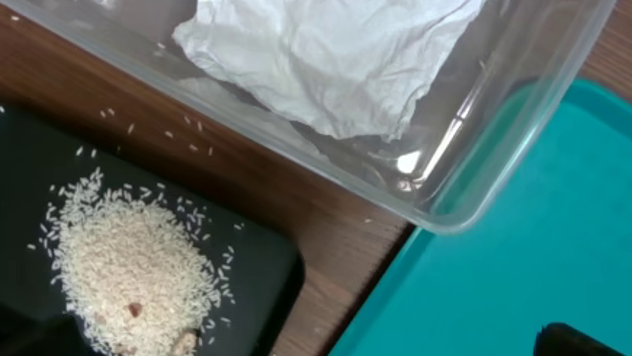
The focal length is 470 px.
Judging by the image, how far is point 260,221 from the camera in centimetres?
34.0

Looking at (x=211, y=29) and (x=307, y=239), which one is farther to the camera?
(x=307, y=239)

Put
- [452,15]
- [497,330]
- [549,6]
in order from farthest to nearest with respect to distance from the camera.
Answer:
1. [497,330]
2. [549,6]
3. [452,15]

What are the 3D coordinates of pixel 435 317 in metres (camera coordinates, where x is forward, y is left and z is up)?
(0.336, -0.084, -0.099)

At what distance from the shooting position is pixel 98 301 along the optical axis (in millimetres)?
352

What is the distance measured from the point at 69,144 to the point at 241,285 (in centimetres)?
16.3

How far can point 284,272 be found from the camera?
13.43 inches

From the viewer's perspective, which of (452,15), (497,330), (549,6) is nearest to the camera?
(452,15)

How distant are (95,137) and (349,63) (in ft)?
0.650

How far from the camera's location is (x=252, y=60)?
27.5 cm

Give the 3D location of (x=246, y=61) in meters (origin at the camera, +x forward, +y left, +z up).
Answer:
(0.275, 0.041, 0.068)

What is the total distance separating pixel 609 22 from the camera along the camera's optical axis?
307 mm

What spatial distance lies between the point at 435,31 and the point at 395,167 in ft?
0.322

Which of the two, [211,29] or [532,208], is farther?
[532,208]

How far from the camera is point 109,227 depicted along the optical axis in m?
0.345

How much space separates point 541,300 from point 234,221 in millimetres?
222

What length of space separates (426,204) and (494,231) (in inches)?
2.07

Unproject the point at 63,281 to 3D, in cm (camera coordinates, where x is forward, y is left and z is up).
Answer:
(35.4, 19.1, -7.8)

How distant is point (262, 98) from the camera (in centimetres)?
29.4

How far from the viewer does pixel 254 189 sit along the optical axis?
13.29 inches

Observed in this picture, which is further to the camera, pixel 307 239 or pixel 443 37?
pixel 307 239

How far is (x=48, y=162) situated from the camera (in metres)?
0.344

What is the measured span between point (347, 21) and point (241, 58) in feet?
0.213
